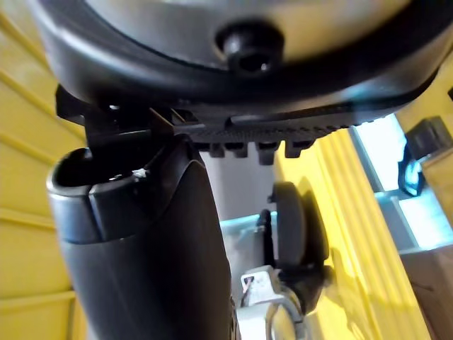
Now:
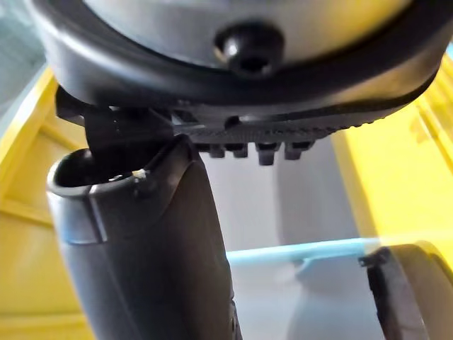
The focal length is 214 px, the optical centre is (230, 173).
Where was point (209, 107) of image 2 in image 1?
on the gripper
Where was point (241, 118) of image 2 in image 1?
on the gripper
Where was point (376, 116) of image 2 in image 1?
on the gripper
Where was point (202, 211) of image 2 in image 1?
on the gripper
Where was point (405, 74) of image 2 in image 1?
on the gripper
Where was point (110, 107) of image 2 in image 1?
on the gripper
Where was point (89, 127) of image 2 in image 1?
on the gripper
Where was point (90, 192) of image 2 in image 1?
on the gripper
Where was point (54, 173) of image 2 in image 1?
on the gripper
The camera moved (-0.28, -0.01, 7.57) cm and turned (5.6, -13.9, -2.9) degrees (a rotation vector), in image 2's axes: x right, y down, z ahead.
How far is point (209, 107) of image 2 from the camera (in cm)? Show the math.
In image 1: it moves with the camera, so can't triangulate
Depth by eye ≈ 6.0 cm
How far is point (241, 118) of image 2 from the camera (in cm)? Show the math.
In image 1: it moves with the camera, so can't triangulate
Depth by eye ≈ 6.8 cm
